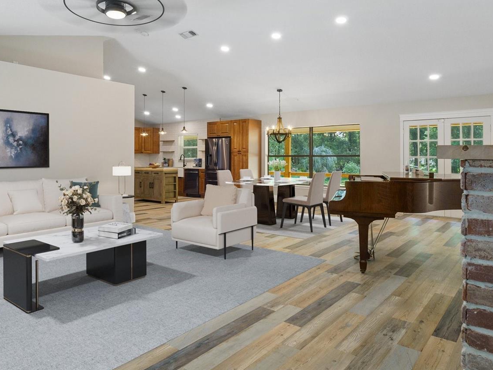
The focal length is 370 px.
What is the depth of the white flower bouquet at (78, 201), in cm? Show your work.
Opposite edges: (59, 200), (98, 200)
Actual size ~ 34.8 cm
Size in the image = 98 - 59 = 39 px
Distance = focal length * actual size / size in the image = 370 * 34.8 / 39 = 330.2 cm
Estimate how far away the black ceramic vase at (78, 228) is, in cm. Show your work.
Opposite edges: (77, 214), (77, 243)
Actual size ~ 25.9 cm
Size in the image = 243 - 214 = 29 px
Distance = focal length * actual size / size in the image = 370 * 25.9 / 29 = 330.4 cm
